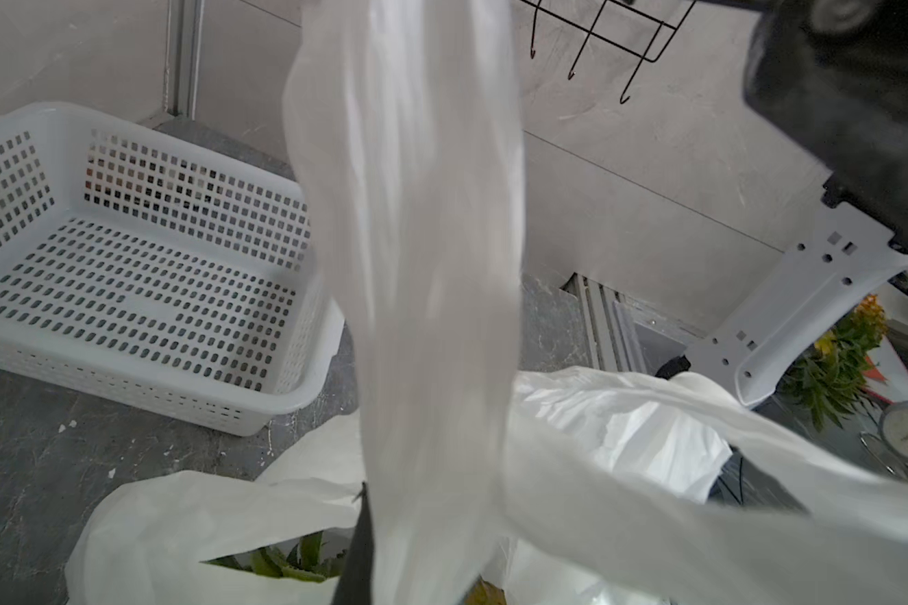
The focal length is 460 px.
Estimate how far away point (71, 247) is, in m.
0.478
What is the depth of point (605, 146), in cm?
68.7
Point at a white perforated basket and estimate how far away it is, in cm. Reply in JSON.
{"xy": [71, 249], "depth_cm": 47.7}
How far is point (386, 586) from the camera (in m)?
0.073
